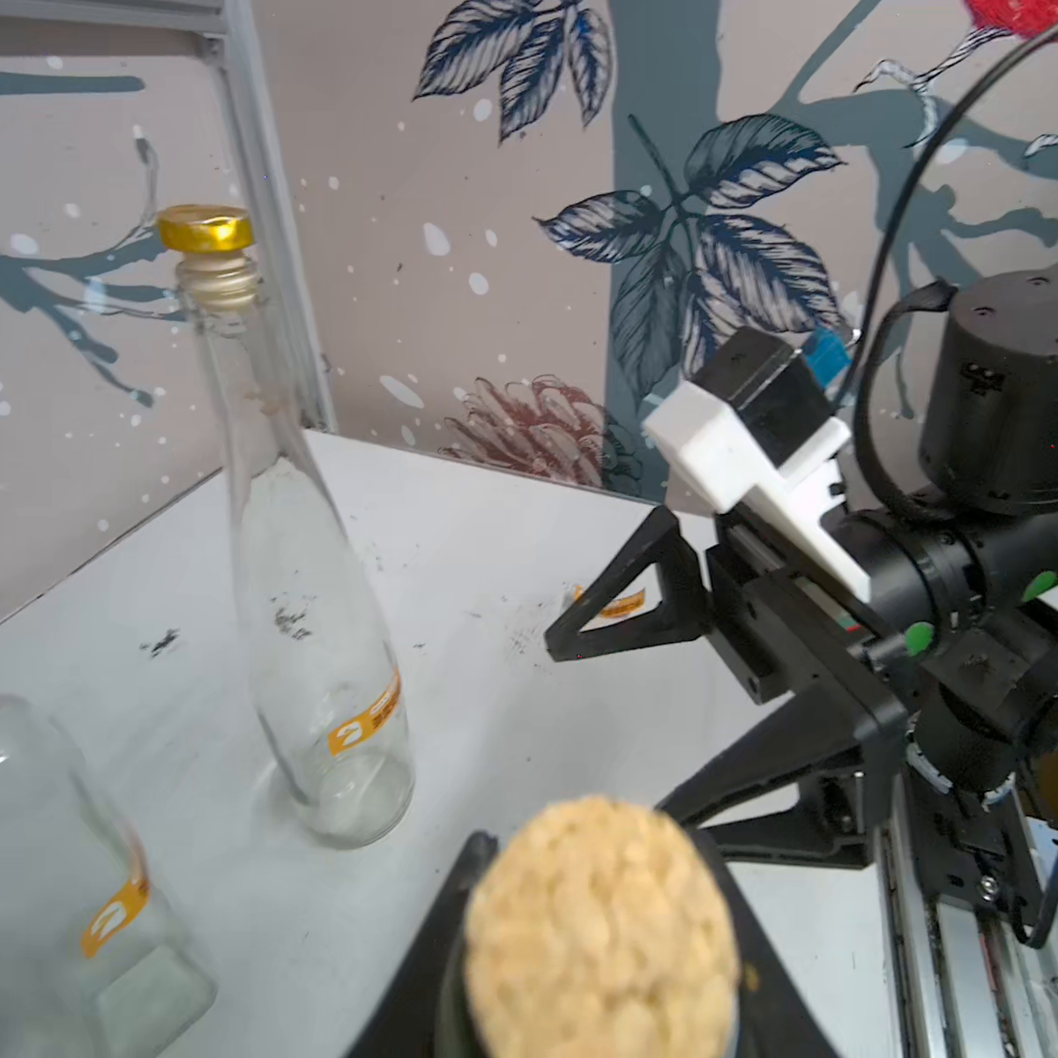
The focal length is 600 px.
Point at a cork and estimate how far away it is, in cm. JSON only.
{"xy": [603, 960], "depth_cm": 6.4}
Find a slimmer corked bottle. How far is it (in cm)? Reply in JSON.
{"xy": [321, 659], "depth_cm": 29.3}
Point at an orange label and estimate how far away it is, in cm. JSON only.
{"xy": [351, 733], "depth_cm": 31.4}
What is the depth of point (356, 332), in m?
0.763
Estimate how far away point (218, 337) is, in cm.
22.4
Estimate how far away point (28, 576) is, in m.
0.549
